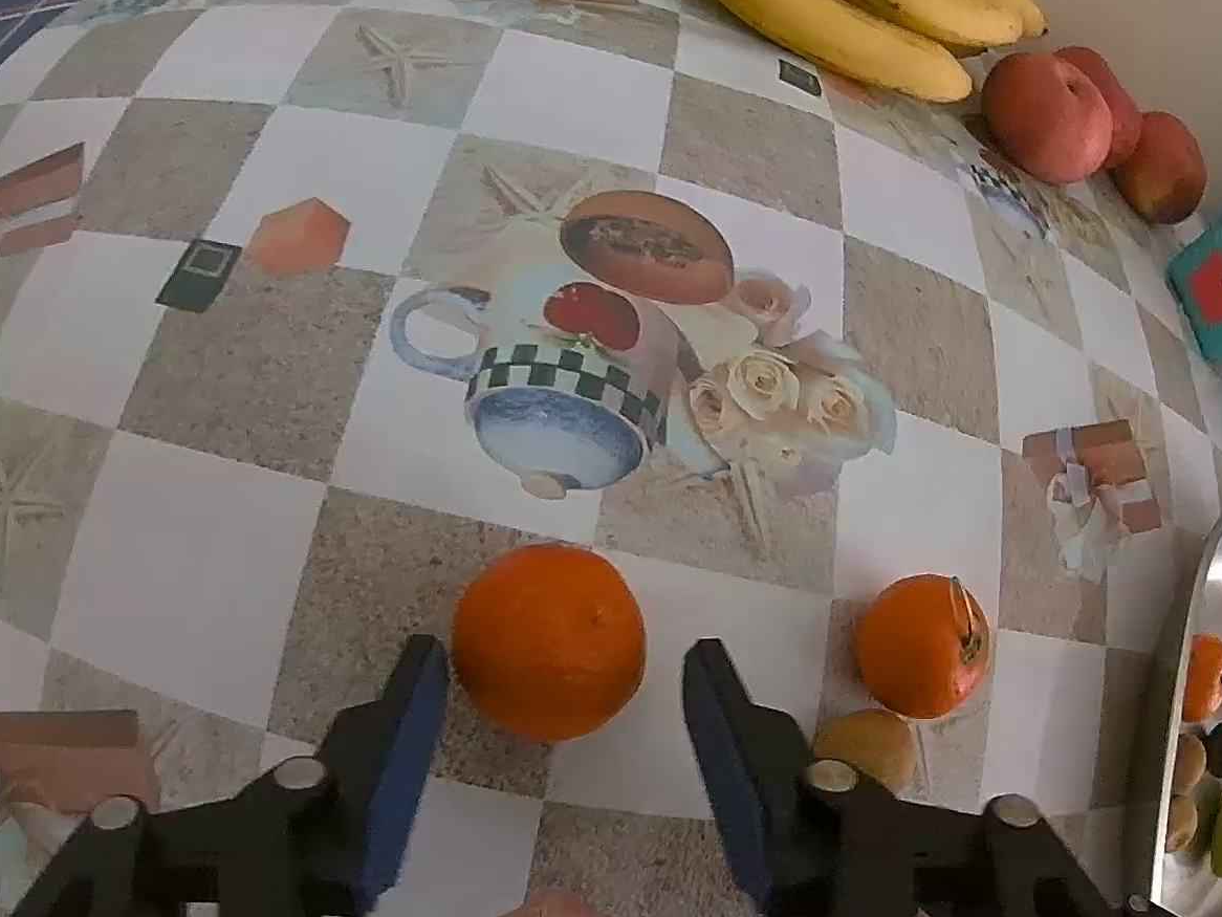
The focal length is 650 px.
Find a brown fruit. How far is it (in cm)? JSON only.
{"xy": [870, 740], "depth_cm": 12.9}
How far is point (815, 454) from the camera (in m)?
0.17
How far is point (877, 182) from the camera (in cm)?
20.4
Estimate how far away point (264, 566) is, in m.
0.14
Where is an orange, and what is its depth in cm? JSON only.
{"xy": [549, 635], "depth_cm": 11.4}
